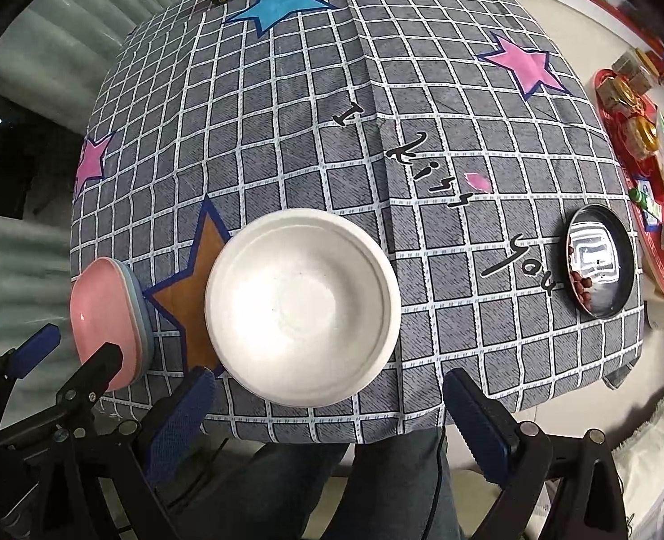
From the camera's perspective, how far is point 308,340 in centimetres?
20.5

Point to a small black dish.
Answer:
(600,261)

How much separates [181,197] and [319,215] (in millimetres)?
169

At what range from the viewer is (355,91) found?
23.1 cm

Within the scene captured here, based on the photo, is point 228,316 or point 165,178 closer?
point 228,316

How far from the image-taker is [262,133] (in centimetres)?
24.3

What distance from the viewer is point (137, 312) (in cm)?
22.0

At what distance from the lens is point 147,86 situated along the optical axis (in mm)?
286

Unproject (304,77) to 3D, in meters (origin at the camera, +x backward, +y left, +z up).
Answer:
(-0.246, 0.029, 0.210)

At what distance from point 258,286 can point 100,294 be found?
22.0cm

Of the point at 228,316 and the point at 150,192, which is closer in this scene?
the point at 228,316

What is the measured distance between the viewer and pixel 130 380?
0.213 metres

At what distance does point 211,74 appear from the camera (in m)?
0.265

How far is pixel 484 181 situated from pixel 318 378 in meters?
0.214

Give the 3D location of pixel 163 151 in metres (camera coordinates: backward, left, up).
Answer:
(-0.263, 0.200, 0.146)

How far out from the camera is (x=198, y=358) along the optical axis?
0.756 ft

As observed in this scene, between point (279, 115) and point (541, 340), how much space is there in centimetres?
32.9

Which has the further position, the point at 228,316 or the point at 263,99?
the point at 263,99
